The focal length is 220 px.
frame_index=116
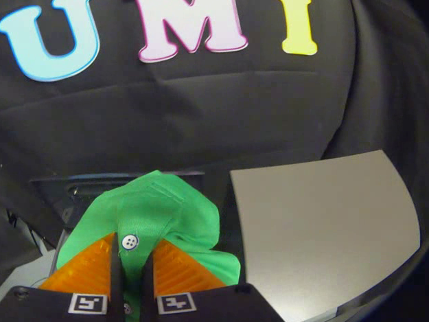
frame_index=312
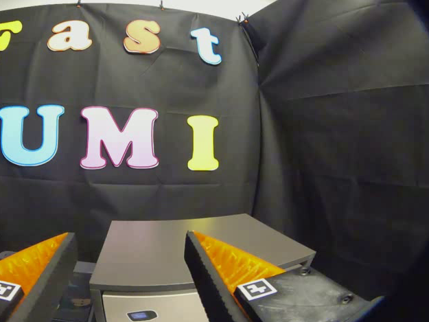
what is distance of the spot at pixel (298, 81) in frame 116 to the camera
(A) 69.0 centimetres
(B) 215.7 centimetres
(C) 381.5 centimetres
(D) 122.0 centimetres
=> (A)
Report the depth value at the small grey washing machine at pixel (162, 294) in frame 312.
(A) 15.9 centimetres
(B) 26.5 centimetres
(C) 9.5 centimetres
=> (B)
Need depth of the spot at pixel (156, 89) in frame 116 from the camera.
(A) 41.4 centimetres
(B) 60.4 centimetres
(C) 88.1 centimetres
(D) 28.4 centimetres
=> (B)
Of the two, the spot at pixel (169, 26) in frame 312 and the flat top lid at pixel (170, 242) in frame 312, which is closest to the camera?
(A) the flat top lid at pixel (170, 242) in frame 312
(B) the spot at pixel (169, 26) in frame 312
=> (A)
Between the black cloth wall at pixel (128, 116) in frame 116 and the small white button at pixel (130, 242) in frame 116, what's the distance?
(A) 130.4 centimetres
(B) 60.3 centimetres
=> (B)
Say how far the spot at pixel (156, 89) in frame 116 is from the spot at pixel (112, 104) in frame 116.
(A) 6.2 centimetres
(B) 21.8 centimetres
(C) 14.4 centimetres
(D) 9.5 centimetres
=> (C)
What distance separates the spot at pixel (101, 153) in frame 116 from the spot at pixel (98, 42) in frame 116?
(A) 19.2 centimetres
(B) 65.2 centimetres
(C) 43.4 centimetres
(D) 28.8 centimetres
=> (C)
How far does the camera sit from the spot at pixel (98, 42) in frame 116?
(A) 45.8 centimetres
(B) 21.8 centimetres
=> (A)
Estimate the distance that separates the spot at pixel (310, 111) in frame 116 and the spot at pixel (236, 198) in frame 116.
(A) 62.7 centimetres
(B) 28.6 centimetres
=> (A)
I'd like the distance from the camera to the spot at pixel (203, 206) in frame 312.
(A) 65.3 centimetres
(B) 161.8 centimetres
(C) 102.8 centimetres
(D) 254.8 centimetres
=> (C)
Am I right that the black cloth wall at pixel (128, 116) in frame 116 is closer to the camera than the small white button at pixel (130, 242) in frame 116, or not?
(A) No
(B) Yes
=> (A)
